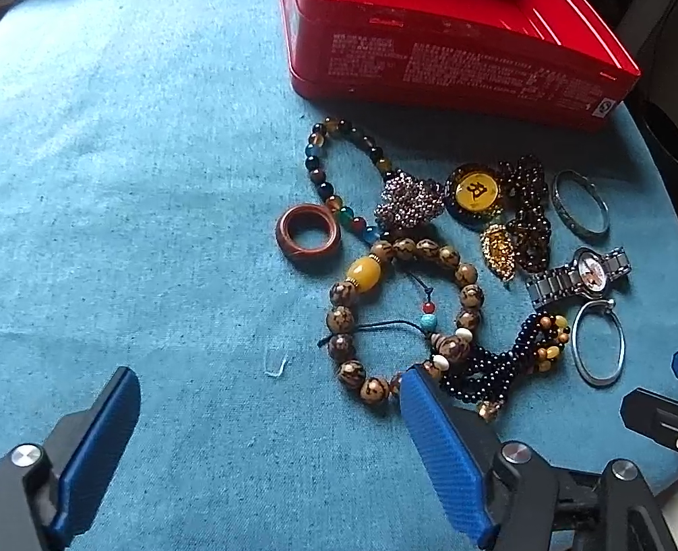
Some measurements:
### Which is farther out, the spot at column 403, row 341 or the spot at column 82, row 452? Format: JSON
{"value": "spot at column 403, row 341"}

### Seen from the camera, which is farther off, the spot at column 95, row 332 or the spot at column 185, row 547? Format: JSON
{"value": "spot at column 95, row 332"}

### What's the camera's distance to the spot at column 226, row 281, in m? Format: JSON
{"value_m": 0.176}

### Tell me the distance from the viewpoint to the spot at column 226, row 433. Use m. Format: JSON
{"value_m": 0.151}

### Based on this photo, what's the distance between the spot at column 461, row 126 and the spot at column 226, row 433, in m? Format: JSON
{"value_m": 0.216}

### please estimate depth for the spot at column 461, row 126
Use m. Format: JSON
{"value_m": 0.240}

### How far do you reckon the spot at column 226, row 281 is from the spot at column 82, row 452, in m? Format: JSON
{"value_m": 0.114}

